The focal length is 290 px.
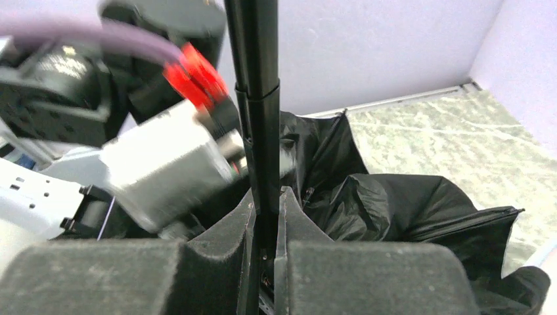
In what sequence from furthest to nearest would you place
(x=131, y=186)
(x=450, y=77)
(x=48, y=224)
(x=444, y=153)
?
(x=450, y=77)
(x=444, y=153)
(x=48, y=224)
(x=131, y=186)

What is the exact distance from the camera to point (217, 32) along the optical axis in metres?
0.170

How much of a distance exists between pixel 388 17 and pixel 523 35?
24.4 centimetres

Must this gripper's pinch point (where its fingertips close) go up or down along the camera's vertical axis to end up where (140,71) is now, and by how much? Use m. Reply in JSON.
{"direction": "up", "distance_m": 0.073}

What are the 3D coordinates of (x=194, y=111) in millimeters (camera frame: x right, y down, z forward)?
(-37, -18, 118)

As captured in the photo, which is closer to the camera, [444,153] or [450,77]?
[444,153]

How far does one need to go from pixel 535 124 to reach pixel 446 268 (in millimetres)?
665

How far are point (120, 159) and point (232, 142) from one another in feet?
0.144

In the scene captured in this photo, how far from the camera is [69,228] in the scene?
1.145 feet

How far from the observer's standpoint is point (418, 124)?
584 mm

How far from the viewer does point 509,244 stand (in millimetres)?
411

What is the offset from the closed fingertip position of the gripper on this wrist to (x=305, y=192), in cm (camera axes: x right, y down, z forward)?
(3.7, 3.2, 25.1)

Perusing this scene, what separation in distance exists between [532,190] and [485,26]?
34.8 centimetres

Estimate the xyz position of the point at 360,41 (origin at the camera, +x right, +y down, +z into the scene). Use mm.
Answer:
(154, -231, 569)

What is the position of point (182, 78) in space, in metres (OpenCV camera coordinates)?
(-0.040, -0.031, 0.113)

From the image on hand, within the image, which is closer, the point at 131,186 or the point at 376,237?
the point at 131,186

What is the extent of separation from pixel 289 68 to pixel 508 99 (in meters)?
0.450

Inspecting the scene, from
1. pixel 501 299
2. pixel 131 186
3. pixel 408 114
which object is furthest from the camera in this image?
pixel 408 114

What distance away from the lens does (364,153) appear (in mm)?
553

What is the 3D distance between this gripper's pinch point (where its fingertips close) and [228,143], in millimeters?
42

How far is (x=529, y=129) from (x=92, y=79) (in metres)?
0.686

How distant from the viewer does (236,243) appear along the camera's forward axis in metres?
0.075

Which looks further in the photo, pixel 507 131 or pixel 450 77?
pixel 450 77

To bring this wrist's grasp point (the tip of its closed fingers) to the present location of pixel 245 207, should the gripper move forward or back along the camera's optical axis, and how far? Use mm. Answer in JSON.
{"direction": "back", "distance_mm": 41}

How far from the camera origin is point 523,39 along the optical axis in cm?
51.6

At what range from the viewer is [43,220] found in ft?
1.094

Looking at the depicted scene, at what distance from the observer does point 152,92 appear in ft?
0.622
